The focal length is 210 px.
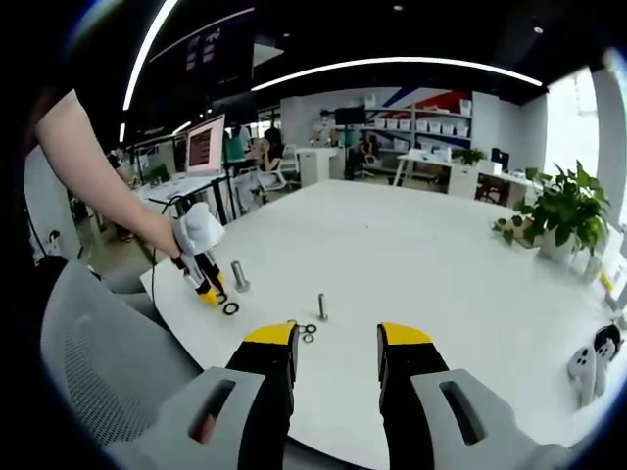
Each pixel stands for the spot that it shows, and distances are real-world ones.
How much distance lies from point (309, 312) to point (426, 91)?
18.719 ft

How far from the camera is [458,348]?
25.1 cm

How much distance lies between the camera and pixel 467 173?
2224 mm

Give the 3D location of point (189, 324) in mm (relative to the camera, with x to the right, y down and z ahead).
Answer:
(-272, 177, 306)

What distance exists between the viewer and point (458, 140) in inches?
149.24

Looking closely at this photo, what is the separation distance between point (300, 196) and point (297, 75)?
15.995 feet

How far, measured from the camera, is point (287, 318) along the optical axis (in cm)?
34.1

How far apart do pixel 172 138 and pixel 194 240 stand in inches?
247.31

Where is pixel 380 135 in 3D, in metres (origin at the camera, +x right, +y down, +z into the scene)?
(1.317, -2.538, 4.801)

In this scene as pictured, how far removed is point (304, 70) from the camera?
3793 mm

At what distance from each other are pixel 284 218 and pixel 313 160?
3001 millimetres

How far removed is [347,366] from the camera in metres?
0.25

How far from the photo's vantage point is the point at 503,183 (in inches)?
98.79

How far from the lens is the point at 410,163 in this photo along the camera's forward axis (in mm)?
4366

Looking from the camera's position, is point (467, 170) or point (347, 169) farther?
point (347, 169)

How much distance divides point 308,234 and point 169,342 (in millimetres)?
484

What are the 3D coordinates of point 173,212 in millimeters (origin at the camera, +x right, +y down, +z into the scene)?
(-1634, -220, 1714)

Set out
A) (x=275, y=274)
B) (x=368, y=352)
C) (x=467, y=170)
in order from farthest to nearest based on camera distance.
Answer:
(x=467, y=170) → (x=275, y=274) → (x=368, y=352)

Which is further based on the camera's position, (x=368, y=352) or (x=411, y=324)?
(x=411, y=324)

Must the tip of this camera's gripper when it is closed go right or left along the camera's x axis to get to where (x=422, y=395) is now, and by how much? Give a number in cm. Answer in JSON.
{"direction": "right", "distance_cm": 1.8}

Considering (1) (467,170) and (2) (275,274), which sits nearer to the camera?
(2) (275,274)

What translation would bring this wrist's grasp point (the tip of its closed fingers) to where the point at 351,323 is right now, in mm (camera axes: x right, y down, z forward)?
(26, 97, 200)

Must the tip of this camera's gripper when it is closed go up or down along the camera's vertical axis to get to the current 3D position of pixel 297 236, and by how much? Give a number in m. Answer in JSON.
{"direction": "up", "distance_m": 0.048}

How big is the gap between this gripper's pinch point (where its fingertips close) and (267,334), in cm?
5.7

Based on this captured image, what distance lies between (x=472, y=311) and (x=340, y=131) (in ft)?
14.96

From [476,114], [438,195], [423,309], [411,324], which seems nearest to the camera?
[411,324]

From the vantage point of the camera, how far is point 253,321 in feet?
1.08
